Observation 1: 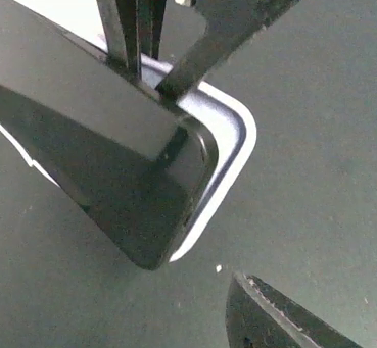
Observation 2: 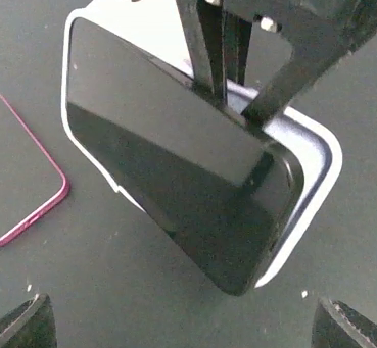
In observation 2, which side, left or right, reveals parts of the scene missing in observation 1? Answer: left
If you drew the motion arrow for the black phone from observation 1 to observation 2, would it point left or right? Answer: right
